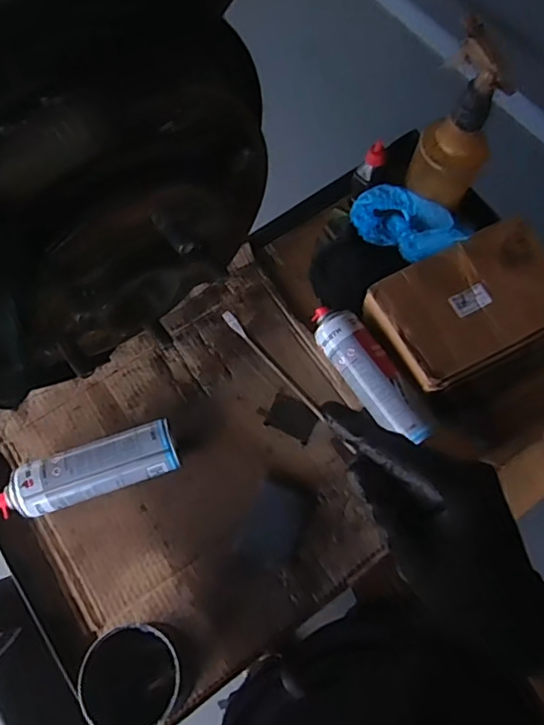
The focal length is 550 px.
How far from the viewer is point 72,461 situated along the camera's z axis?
659mm

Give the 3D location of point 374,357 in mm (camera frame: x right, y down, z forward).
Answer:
(133, -7, 723)

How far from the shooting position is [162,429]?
0.68 meters

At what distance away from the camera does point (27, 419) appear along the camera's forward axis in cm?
73.7

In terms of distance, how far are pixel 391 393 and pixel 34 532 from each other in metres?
0.48

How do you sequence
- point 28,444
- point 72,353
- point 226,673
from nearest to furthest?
1. point 72,353
2. point 226,673
3. point 28,444

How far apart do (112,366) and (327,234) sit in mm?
374

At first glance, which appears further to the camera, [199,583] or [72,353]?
[199,583]

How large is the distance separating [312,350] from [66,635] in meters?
0.47

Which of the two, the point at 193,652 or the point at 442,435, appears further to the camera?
the point at 442,435

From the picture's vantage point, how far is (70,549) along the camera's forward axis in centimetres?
68.7

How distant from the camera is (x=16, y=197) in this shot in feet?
0.88

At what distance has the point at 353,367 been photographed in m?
0.72

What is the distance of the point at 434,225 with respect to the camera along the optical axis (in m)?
0.77

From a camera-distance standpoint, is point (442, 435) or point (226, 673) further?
point (442, 435)

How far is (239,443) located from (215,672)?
26.8 centimetres

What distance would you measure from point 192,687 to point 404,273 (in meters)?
0.57

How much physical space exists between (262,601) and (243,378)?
0.28 m

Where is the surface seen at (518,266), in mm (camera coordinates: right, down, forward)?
(330, -129, 744)

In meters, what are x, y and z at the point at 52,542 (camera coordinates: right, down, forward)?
(-0.274, 0.225, 0.687)

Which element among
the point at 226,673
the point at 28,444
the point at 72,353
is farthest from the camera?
the point at 28,444

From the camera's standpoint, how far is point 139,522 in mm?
701

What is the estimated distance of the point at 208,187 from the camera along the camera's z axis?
0.34 m
